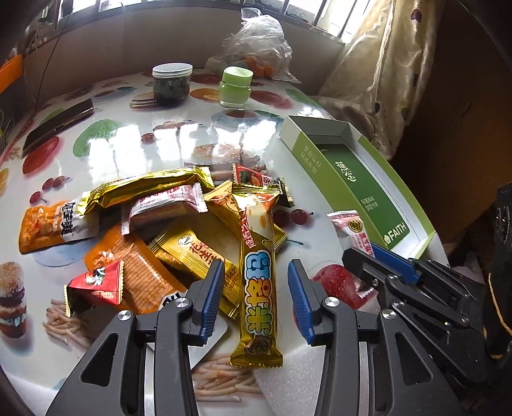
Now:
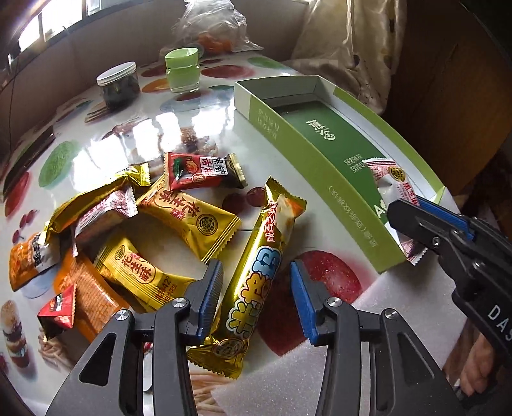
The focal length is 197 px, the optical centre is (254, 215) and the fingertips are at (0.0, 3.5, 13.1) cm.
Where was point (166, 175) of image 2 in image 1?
[235, 183]
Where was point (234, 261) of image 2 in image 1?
[285, 264]
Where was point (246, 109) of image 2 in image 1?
[292, 142]
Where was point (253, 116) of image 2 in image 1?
[297, 149]
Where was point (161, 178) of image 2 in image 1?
[228, 184]
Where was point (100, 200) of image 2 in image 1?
[163, 188]
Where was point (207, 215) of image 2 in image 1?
[267, 224]
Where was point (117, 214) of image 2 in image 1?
[185, 206]
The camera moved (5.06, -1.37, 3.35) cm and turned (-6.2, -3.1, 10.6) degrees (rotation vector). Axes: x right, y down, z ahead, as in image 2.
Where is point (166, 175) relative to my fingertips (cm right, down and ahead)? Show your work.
Same point in image 1: (235, 183)
Lens distortion: too large to triangulate
Estimated depth ≈ 13.0 cm
Right of the camera ≈ -6.3 cm
Down from the camera ≈ -2.8 cm
From the fingertips = (right, down, depth) - fingertips = (-6.3, -2.8, 13.0) - (0.0, 3.5, 13.1) = (-6.3, -6.3, -0.1) cm
Would the fingertips close on that exact spot? no
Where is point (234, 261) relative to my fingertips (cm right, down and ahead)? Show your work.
Same point in image 1: (285, 264)
Lens distortion: small
With the camera's turn undone = (285, 264) rotated by (6.2, 3.1, -10.6) degrees = (302, 235)
Parallax in x = 302 - 234 = 68 px
Pixels from centre = 302 - 254 = 48 px
Depth = (focal length * move right - pixels from centre * move ahead) / parallax = (197 * 5.06 - 48 * 3.35) / 68 = (996.82 - 160.8) / 68 = 836.02 / 68 = 12.3 cm
Right of the camera = (x - centre x) * depth / focal length = (234 - 254) * 12.3 / 197 = -1.2 cm
Down from the camera = (y - centre y) * depth / focal length = (261 - 215) * 12.3 / 197 = 2.9 cm
From the fingertips = (right, down, depth) - fingertips = (-1.2, 2.9, 12.3) - (0.0, 3.5, 13.1) = (-1.2, -0.6, -0.8) cm
Would the fingertips close on that exact spot? yes
